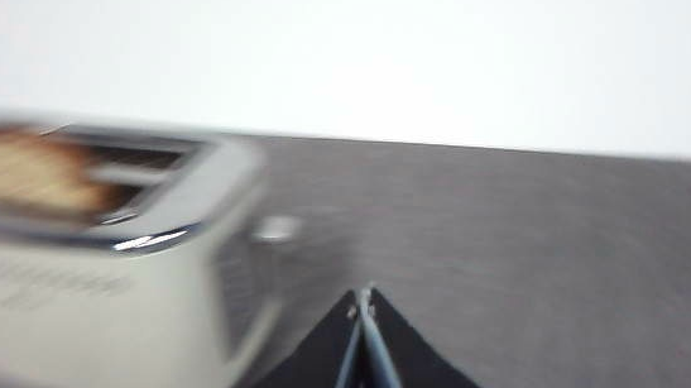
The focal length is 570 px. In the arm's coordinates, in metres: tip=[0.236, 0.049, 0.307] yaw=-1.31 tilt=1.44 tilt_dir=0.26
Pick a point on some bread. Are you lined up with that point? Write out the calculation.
Bread: at (28, 173)
Going straight down, the gripper lands: below the image
Error right in the image: about -0.233 m
Error up in the image: about 0.262 m
Image right, in the arm's axes = (cos(yaw), sin(yaw)) = (cos(-1.31), sin(-1.31)) = (0.258, -0.966)
Image up, in the arm's axes = (-sin(yaw), cos(yaw)) = (0.966, 0.258)
Move = error right * image right + error up * image up = -0.233 * (0.258, -0.966) + 0.262 * (0.966, 0.258) = (0.193, 0.293) m
Target = tip + move = (0.236, 0.049) + (0.193, 0.293) = (0.429, 0.342) m
Distance to move = sqrt(0.193^2 + 0.293^2) = 0.351 m
Lined up (within 0.02 m)? 0.351 >= 0.02, so no
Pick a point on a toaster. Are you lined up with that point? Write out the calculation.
Toaster: at (101, 273)
Going straight down, the gripper lands: below the image
Error right in the image: about -0.168 m
Error up in the image: about 0.205 m
Image right, in the arm's axes = (cos(yaw), sin(yaw)) = (cos(-1.31), sin(-1.31)) = (0.258, -0.966)
Image up, in the arm's axes = (-sin(yaw), cos(yaw)) = (0.966, 0.258)
Move = error right * image right + error up * image up = -0.168 * (0.258, -0.966) + 0.205 * (0.966, 0.258) = (0.155, 0.215) m
Target = tip + move = (0.236, 0.049) + (0.155, 0.215) = (0.391, 0.264) m
Distance to move = sqrt(0.155^2 + 0.215^2) = 0.265 m
Lined up (within 0.02 m)? 0.265 >= 0.02, so no
